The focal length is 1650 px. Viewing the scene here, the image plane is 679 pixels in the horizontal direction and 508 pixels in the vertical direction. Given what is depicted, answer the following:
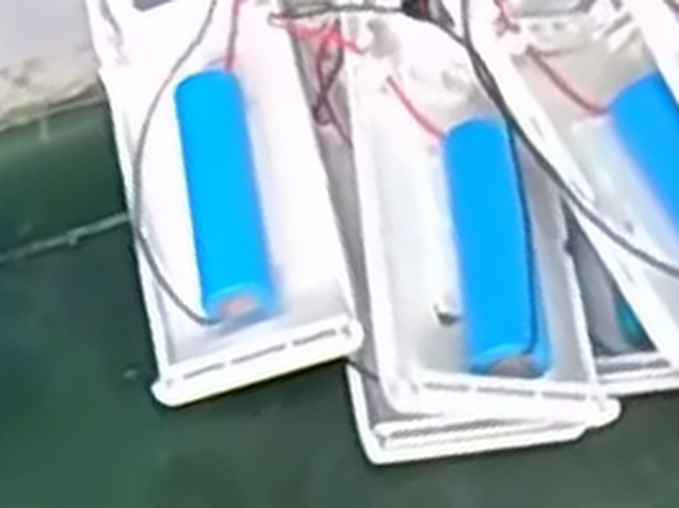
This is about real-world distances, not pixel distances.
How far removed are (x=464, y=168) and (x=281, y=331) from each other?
0.045m

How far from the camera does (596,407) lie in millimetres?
286

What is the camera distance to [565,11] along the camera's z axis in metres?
0.333

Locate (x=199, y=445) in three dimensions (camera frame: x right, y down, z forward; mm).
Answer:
(-26, 36, 305)

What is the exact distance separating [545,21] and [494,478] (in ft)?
0.299

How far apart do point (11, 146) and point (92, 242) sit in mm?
28

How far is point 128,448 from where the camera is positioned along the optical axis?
304 mm

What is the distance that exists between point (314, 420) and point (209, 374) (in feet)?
0.070

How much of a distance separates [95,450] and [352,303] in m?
0.055

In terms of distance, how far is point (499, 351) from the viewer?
0.936 feet

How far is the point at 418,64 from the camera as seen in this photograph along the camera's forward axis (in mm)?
327

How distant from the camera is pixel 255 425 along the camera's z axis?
306 mm

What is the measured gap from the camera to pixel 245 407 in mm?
308

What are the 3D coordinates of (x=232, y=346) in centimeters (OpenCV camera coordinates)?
(-2.0, 1.7, 30.4)

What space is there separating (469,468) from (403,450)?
1.5 centimetres

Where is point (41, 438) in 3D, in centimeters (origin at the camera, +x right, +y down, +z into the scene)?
(-5.5, 3.4, 30.4)

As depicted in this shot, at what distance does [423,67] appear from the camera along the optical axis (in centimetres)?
32.7

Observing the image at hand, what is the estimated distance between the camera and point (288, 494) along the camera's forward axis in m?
0.297
